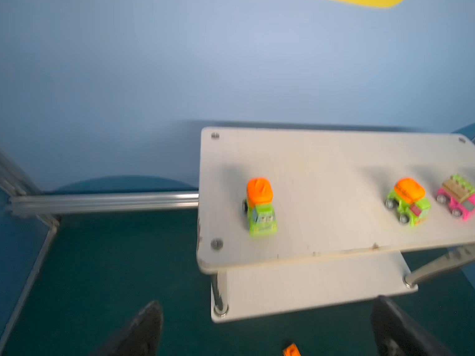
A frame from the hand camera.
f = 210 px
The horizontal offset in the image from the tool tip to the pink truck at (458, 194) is 250 millimeters to the right.
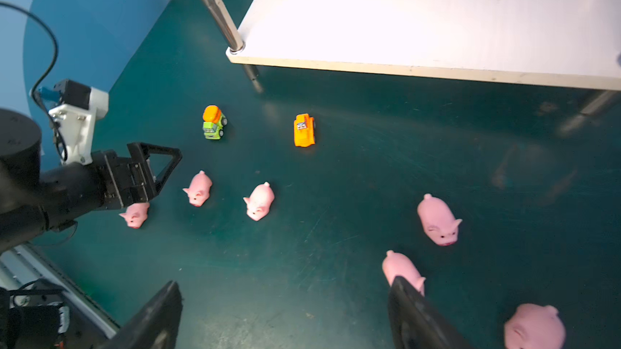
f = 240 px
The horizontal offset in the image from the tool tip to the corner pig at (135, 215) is 229 millimeters to the left.
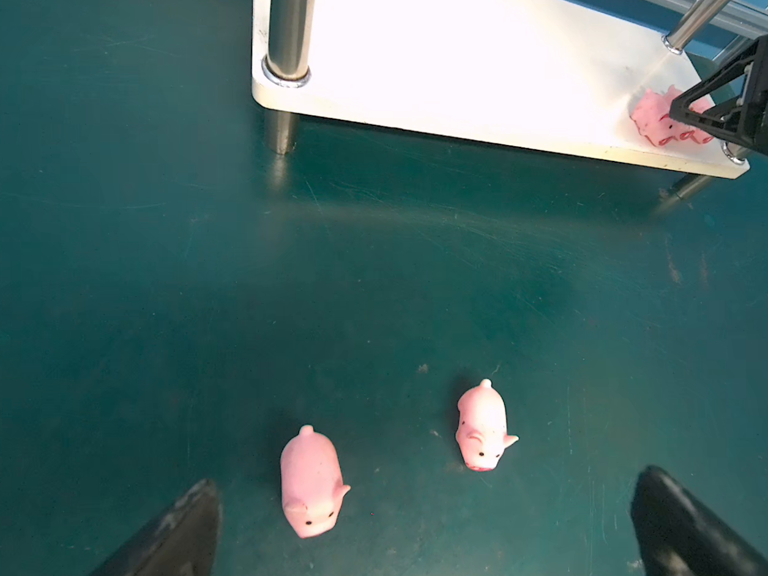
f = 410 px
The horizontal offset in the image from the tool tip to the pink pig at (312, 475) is 55 millimeters to the left.
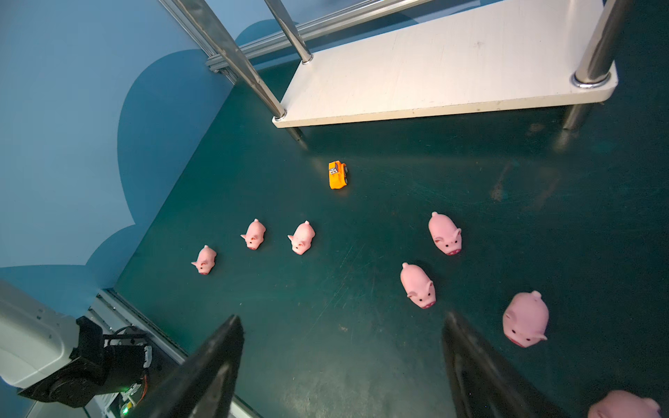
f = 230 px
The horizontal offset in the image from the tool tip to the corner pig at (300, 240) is 52 millimeters to the left.
